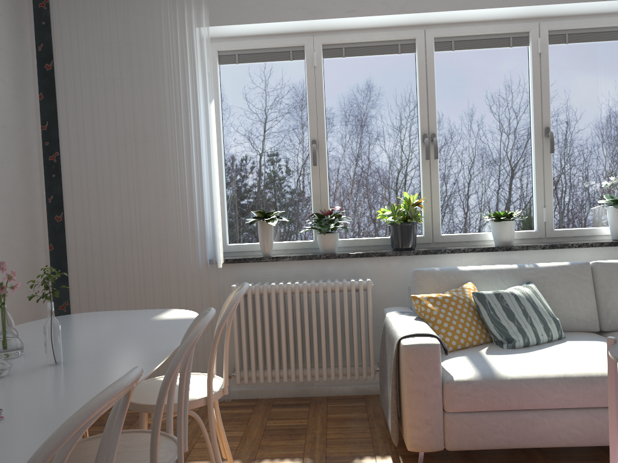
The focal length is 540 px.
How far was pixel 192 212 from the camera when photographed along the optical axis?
344cm

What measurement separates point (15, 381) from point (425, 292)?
2.23m

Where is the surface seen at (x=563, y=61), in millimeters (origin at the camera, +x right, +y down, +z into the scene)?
(1724, -1215, 3626)

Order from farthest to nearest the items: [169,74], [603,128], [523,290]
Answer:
[603,128] → [169,74] → [523,290]

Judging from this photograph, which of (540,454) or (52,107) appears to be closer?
(540,454)

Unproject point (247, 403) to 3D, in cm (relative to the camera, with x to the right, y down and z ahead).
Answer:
(-40, 105, 346)

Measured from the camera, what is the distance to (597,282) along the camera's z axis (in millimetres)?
3105

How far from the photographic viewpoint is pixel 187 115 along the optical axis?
11.2 ft

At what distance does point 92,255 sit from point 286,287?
4.22 feet

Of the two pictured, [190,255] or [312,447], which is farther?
[190,255]

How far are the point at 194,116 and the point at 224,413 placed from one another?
6.14 ft

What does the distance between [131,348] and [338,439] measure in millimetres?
1480

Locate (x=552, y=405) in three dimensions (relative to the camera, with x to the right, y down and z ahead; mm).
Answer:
(1064, 720, 2338)

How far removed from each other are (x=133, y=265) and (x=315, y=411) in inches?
58.6

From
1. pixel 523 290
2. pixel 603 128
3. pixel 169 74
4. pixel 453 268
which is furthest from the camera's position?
pixel 603 128

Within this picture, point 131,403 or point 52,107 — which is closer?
point 131,403

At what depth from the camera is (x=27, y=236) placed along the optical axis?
11.1 ft

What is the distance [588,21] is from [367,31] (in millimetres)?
1473

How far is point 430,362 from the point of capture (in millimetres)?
2354

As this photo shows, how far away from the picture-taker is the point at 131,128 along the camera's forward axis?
345 centimetres

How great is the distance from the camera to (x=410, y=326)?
263cm

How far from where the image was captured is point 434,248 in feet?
11.8

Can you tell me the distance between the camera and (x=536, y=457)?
2512mm
